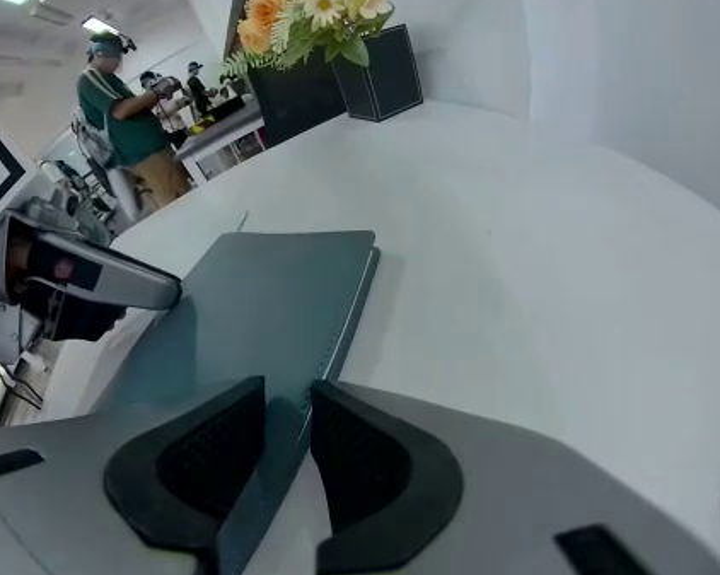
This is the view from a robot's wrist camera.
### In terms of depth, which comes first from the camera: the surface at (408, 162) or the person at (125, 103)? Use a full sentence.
From the camera's viewpoint, the closer of the surface at (408, 162) and the person at (125, 103) is the surface at (408, 162).

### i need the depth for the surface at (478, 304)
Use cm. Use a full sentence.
Along the camera's viewing axis, the surface at (478, 304) is 13.4 centimetres out.

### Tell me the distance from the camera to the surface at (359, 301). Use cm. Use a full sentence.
Measured from the camera, the surface at (359, 301) is 14.3 centimetres away.

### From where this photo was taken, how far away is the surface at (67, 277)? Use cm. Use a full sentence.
The range from the camera to the surface at (67, 277) is 9.6 centimetres.

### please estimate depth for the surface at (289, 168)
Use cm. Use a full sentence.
The surface at (289, 168) has a depth from the camera of 30.2 centimetres.

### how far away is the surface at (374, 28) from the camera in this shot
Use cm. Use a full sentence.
From the lens, the surface at (374, 28) is about 20.4 centimetres away.

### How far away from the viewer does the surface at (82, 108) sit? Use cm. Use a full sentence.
The estimated depth of the surface at (82, 108) from the camera is 62.5 centimetres.

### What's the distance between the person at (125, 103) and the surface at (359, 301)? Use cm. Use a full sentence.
The surface at (359, 301) lies at a distance from the person at (125, 103) of about 163.4 centimetres.

